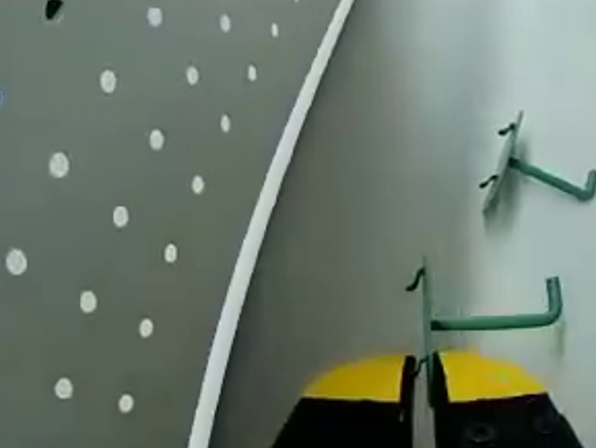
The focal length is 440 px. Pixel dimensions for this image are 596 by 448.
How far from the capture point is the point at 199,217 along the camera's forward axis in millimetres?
153

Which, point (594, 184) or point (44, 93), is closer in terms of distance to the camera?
point (44, 93)

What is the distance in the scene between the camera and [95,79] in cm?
10.2

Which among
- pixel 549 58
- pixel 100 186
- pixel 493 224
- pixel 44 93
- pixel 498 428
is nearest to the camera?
pixel 498 428

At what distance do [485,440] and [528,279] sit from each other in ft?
0.313

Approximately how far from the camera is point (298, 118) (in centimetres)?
20.9

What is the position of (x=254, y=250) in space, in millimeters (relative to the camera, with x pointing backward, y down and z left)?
(-186, 12, 19)

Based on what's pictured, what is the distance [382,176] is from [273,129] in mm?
53

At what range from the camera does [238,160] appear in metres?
0.170

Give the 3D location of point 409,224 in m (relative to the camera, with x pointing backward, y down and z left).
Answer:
(-0.170, 0.000, -0.044)

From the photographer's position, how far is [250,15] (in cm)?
15.8

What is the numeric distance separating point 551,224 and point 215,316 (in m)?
0.135

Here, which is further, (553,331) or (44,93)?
(553,331)

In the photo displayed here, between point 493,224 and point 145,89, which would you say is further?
point 493,224

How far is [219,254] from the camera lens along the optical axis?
0.166m

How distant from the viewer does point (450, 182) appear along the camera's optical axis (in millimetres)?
171

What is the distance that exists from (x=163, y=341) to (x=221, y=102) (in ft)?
0.283

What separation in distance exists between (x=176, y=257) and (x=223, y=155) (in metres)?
0.042

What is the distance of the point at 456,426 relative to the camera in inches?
2.79

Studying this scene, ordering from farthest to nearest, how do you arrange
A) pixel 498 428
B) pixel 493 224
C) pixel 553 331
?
pixel 493 224 → pixel 553 331 → pixel 498 428

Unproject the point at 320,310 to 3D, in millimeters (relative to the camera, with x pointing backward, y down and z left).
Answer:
(-168, 34, -8)

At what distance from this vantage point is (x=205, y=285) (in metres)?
0.160

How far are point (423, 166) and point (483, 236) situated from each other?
4.1 centimetres
